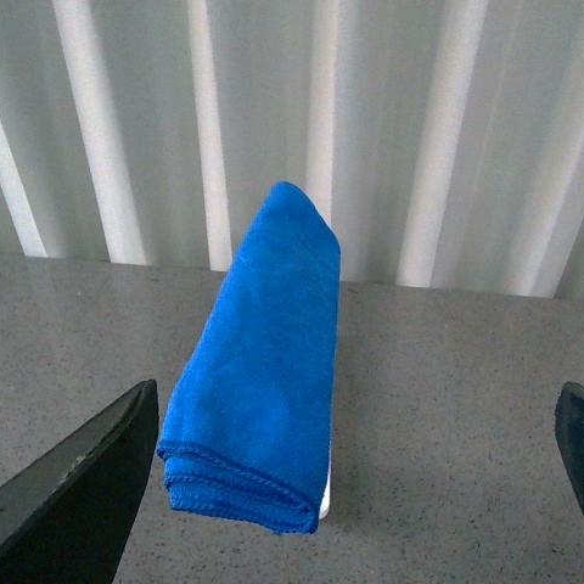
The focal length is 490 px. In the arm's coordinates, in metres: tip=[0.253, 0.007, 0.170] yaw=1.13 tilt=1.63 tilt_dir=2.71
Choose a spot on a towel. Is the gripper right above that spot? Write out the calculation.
Towel: pixel (259, 366)
Going straight down, the gripper lands: below the image
Error right in the image ≈ -0.037 m
Error up in the image ≈ 0.179 m
Image right, in the arm's axes = (cos(yaw), sin(yaw)) = (cos(1.13), sin(1.13)) = (0.427, 0.904)
Image up, in the arm's axes = (-sin(yaw), cos(yaw)) = (-0.904, 0.427)
Move = error right × image right + error up × image up = -0.037 × (0.427, 0.904) + 0.179 × (-0.904, 0.427) = (-0.178, 0.043) m
Goal = tip + move = (0.253, 0.007) + (-0.178, 0.043) = (0.075, 0.050) m
Distance to move = √((-0.178)² + 0.043²) = 0.183 m
Lined up (within 0.02 m)? 0.183 ≥ 0.02, so no
